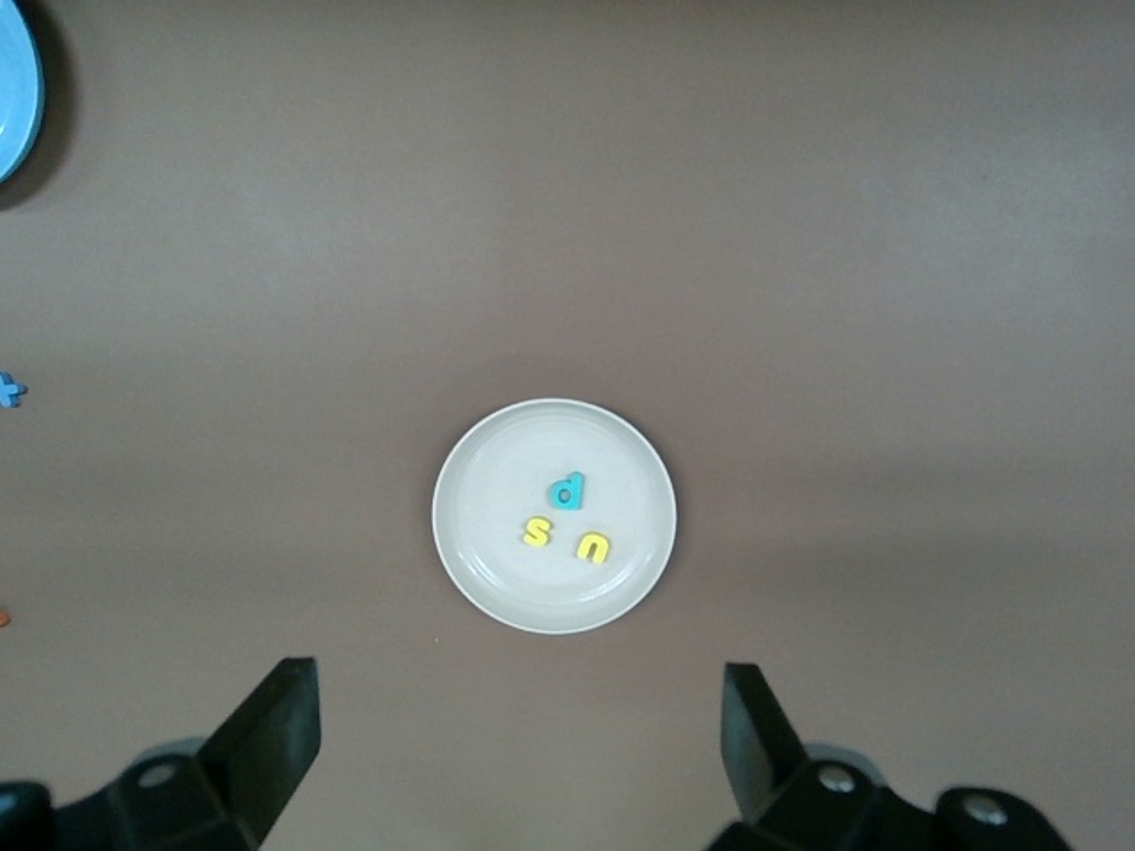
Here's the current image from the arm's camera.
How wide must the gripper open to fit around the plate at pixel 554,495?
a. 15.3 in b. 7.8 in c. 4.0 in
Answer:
b
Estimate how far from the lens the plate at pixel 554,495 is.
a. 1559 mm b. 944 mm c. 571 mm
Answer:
c
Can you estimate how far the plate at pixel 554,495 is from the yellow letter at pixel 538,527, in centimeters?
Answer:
3.0 cm
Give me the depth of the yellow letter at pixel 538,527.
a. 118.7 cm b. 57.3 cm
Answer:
b
